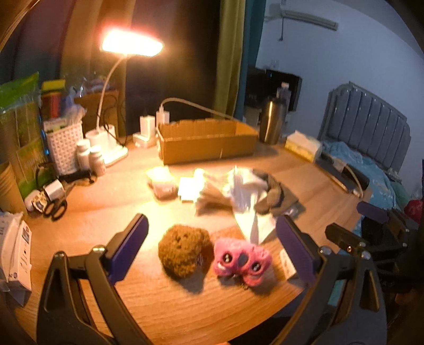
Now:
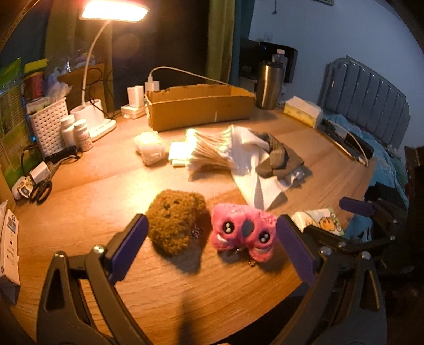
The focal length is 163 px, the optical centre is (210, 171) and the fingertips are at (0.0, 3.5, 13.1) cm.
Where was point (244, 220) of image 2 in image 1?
[240, 252]
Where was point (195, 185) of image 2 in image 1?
[200, 220]
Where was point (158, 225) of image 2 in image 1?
[171, 254]
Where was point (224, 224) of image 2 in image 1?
[224, 255]
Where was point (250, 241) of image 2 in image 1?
[244, 270]
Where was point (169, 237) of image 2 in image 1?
[180, 264]
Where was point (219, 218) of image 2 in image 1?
[220, 250]
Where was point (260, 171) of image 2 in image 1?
[258, 209]
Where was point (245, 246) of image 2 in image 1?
[240, 273]
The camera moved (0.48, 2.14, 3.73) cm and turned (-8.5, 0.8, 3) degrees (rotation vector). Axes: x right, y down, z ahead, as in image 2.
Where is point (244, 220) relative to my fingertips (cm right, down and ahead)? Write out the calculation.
Same point in image 1: (240, 252)
Lens distortion: too large to triangulate
Depth by eye ≈ 14.9 cm
Right of the camera ≈ 3.2 cm
Down from the camera ≈ 4.6 cm
Offset = (right, down, depth) - fingertips = (3.2, 4.6, 14.9) - (0.0, 3.5, 13.1) = (3.2, 1.1, 1.8) cm
Would the fingertips close on that exact spot? maybe
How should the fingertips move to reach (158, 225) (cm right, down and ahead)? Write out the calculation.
Same point in image 1: (171, 254)
Lens distortion: too large to triangulate
Depth by eye ≈ 13.9 cm
Right of the camera ≈ -4.8 cm
Down from the camera ≈ 5.0 cm
Offset = (right, down, depth) - fingertips = (-4.8, 5.0, 13.9) - (0.0, 3.5, 13.1) = (-4.8, 1.5, 0.8) cm
Would the fingertips close on that exact spot? maybe
